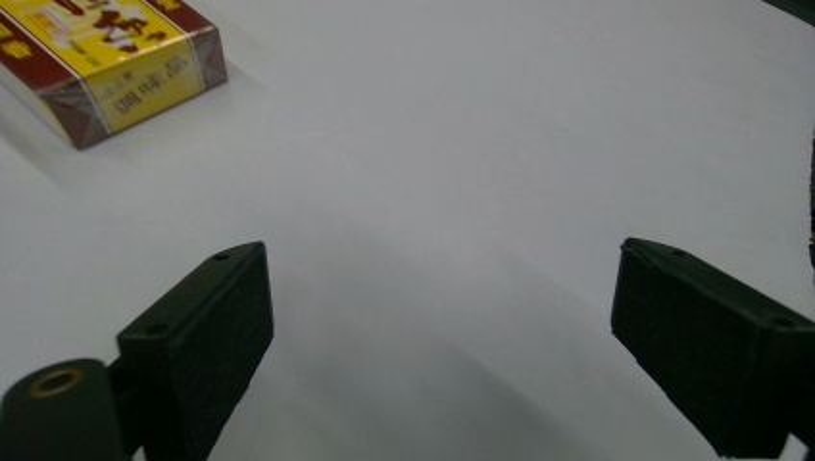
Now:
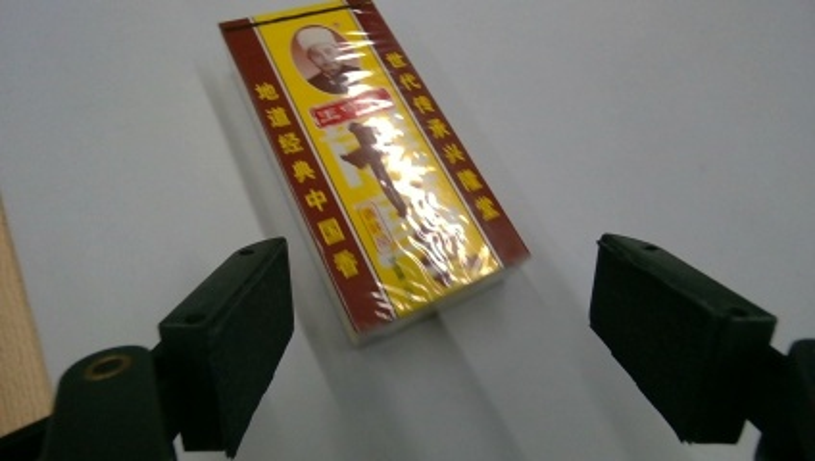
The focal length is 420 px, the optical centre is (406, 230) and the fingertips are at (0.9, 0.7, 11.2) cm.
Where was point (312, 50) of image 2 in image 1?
out of view
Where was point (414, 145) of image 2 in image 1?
out of view
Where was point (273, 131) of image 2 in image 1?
out of view
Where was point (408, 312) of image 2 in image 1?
[95, 76]
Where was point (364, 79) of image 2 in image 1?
out of view
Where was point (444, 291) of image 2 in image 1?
[130, 56]
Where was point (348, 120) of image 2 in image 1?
out of view
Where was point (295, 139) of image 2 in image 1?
out of view
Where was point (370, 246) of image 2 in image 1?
[44, 37]
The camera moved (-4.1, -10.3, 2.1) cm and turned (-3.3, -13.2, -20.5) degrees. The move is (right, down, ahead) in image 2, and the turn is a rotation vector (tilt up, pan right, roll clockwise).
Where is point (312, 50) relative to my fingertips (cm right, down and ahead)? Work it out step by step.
Same point in image 1: out of view, so can't triangulate
Depth ~ 14.9 cm
Right of the camera = (x - centre x) * depth / focal length = (312 - 406) * 14.9 / 420 = -3.3 cm
Down from the camera = (y - centre y) * depth / focal length = (50 - 230) * 14.9 / 420 = -6.4 cm
Offset = (right, down, depth) - fingertips = (-3.3, -6.4, 14.9) - (0.9, 0.7, 11.2) = (-4.2, -7.1, 3.7) cm
Between the fingers? no
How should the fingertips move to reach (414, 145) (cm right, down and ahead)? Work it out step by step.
Same point in image 1: out of view, so can't triangulate
Depth ~ 14.0 cm
Right of the camera = (x - centre x) * depth / focal length = (414 - 406) * 14.0 / 420 = 0.3 cm
Down from the camera = (y - centre y) * depth / focal length = (145 - 230) * 14.0 / 420 = -2.8 cm
Offset = (right, down, depth) - fingertips = (0.3, -2.8, 14.0) - (0.9, 0.7, 11.2) = (-0.6, -3.5, 2.8) cm
Between the fingers? no
